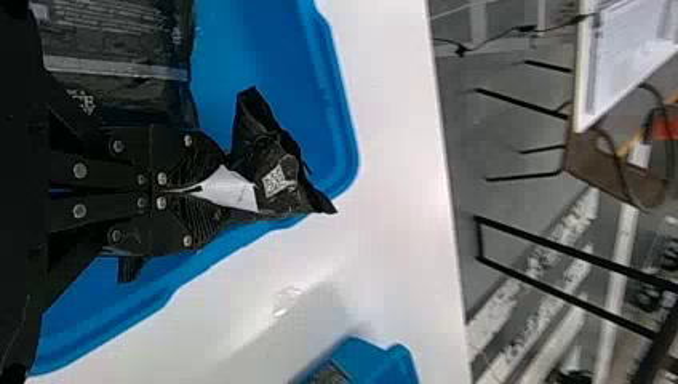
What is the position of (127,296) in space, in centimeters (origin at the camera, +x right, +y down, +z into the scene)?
(-12.4, 6.2, 20.0)

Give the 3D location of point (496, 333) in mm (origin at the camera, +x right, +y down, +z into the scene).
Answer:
(1207, 1099, 2642)

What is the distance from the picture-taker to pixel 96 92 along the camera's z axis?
0.195 metres

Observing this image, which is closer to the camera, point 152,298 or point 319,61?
point 152,298

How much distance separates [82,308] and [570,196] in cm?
340.2

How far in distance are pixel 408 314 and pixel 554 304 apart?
3.560 meters

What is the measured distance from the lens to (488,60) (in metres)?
1.728

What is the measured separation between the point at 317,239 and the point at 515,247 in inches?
97.90

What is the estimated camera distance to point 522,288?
107.64 inches

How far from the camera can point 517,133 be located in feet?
6.856

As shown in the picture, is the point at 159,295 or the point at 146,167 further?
the point at 159,295

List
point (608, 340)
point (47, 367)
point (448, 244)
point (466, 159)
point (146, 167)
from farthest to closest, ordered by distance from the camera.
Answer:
1. point (608, 340)
2. point (466, 159)
3. point (448, 244)
4. point (47, 367)
5. point (146, 167)

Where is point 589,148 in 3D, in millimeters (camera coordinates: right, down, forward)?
(1209, -207, 1660)

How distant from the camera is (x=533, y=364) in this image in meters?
3.376

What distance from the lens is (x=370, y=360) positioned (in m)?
0.373

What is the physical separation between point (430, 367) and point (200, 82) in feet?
1.825

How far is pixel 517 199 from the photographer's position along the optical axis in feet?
7.565

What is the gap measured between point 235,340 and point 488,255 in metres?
2.191

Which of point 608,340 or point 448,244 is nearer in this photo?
point 448,244

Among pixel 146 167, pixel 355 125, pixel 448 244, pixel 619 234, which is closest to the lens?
pixel 146 167

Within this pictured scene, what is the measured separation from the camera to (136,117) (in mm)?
214

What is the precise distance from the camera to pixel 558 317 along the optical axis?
3.506m

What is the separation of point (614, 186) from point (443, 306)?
4.764 feet
